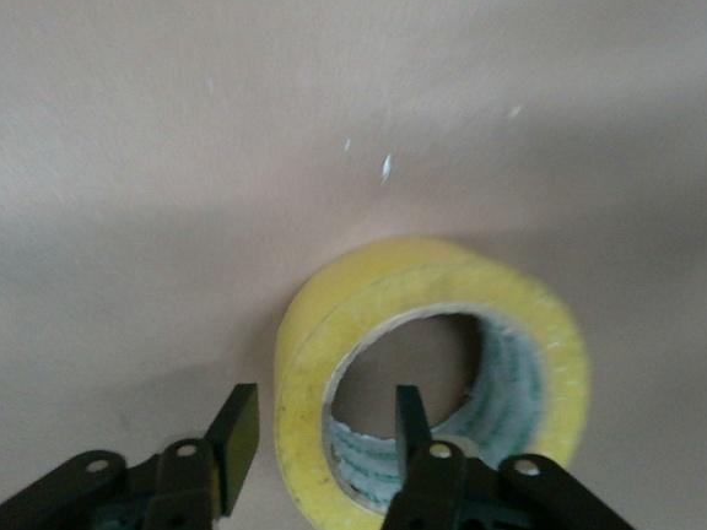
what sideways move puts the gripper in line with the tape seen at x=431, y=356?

right by 4.1 centimeters

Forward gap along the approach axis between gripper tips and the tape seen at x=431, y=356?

3.0 centimeters

